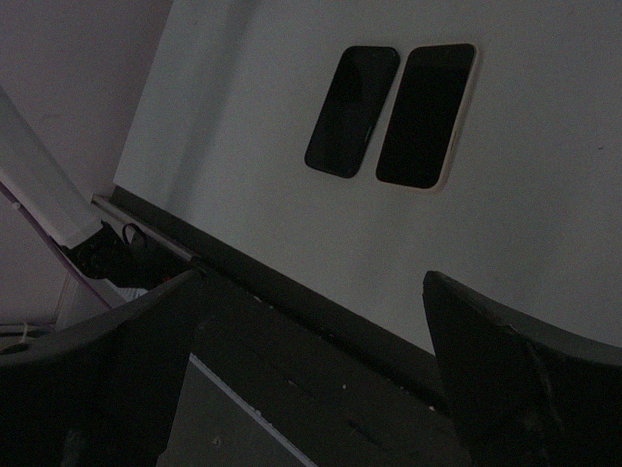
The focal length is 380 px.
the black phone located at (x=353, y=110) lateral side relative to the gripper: right
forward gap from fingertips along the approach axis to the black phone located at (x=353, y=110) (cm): 30
